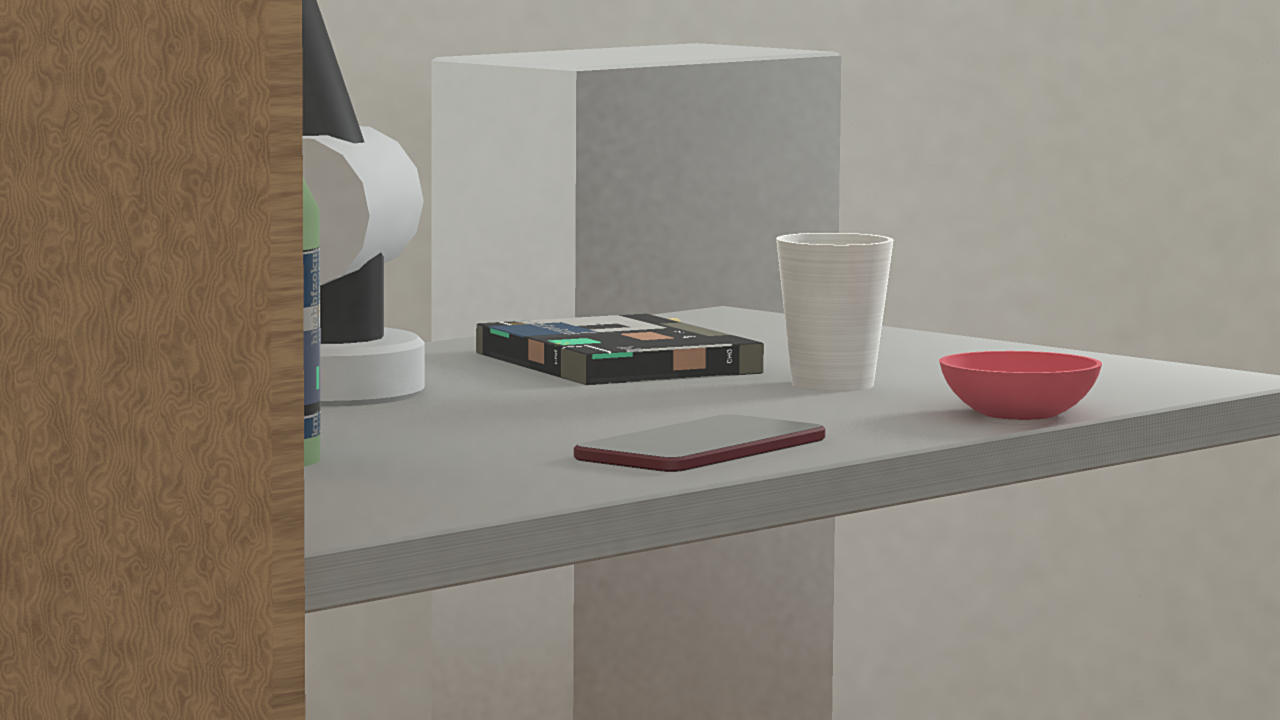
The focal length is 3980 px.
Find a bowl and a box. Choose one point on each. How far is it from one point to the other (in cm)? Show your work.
Bowl: at (1020, 382), depth ~ 233.3 cm
Box: at (619, 349), depth ~ 250.6 cm
Difference across the image ~ 23.7 cm
Depth difference = 250.6 - 233.3 = 17.3 cm
Distance = sqrt(difference across the image**2 + depth difference**2) = sqrt(23.7**2 + 17.3**2) = 29.3 cm
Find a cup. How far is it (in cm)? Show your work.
Pixel: (833, 307)
Edges: (784, 312), (883, 312)
Span in the image = 883 - 784 = 99 px
Physical span ~ 6.1 cm
Distance from the camera = focal length * physical span / span in the image = 3980 * 6.1 / 99 = 245.2 cm
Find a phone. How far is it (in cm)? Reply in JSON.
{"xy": [699, 443], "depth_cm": 221.3}
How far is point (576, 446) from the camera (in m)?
2.203
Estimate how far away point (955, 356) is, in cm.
240.5
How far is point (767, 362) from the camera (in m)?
2.600
